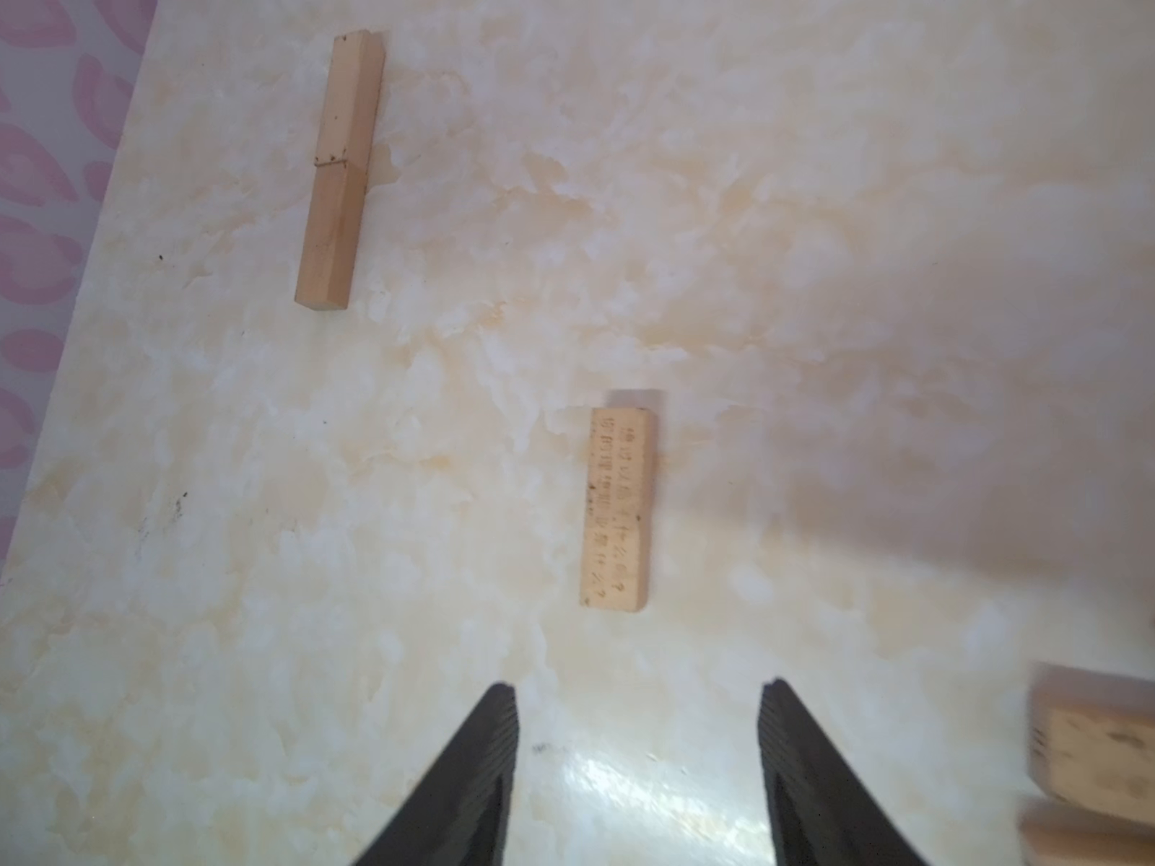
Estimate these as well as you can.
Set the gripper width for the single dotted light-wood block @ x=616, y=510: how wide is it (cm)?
around 2.8cm
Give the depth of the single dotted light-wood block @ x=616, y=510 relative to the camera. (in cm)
around 19.9cm
